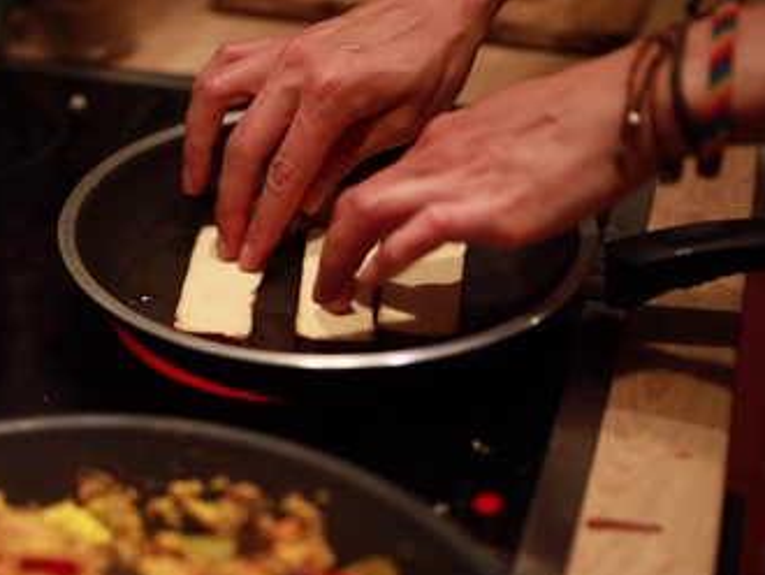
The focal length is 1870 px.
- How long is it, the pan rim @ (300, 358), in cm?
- Roughly 22.1 centimeters.
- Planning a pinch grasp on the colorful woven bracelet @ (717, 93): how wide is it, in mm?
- 9 millimeters, roughly.
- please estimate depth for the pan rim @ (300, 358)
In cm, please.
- It's roughly 78.3 centimeters from the lens.
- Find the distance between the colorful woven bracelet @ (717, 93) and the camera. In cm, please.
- 73.4 centimeters.
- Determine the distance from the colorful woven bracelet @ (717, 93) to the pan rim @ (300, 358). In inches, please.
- About 7.8 inches apart.
